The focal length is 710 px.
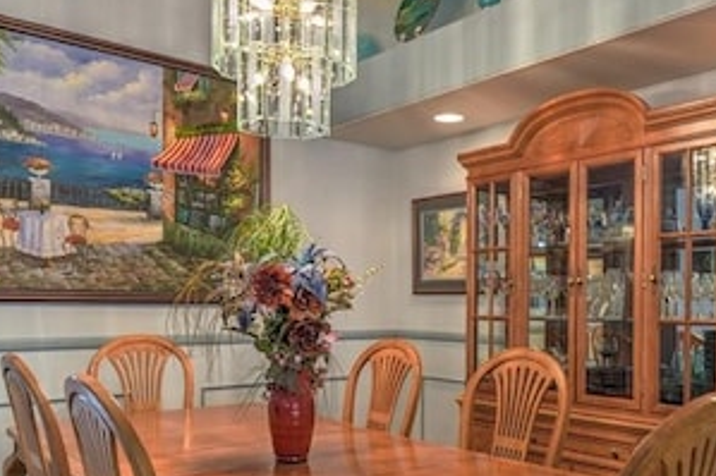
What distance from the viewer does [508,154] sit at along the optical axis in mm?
3313

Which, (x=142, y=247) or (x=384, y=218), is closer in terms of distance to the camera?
(x=142, y=247)

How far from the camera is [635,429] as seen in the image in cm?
263

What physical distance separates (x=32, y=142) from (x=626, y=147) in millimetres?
2677

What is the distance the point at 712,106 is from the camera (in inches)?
97.9

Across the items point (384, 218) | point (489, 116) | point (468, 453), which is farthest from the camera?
point (384, 218)

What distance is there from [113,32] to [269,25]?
1662mm

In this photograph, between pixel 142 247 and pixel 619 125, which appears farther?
pixel 142 247

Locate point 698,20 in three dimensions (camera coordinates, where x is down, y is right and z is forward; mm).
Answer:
(-766, 1206, 2452)

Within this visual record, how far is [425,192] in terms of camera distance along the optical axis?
177 inches

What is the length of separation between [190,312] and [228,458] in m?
1.95

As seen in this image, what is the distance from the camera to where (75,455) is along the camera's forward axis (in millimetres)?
2201

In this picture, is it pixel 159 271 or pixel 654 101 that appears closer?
pixel 654 101

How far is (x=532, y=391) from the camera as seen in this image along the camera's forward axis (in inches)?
88.4

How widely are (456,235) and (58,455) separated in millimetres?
2860

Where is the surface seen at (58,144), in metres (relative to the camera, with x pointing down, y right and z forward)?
(-0.43, -1.39, 3.62)

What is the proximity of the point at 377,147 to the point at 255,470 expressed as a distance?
120 inches

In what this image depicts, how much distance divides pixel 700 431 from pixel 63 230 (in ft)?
10.6

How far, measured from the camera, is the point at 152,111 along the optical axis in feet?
12.8

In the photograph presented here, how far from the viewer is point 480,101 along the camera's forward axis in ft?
11.6

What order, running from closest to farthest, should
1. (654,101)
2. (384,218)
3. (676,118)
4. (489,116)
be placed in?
(676,118) < (654,101) < (489,116) < (384,218)

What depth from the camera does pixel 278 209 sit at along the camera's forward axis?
4.21 m

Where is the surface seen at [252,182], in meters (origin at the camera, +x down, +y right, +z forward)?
(-0.30, -0.58, 4.21)
